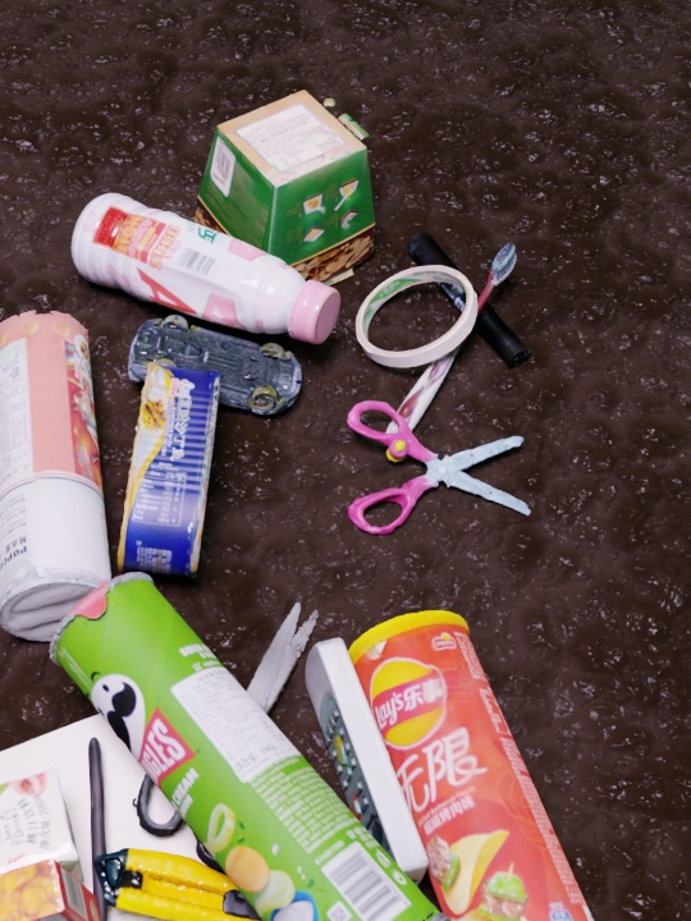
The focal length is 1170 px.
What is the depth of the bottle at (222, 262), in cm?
83.0
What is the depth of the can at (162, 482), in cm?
74.3
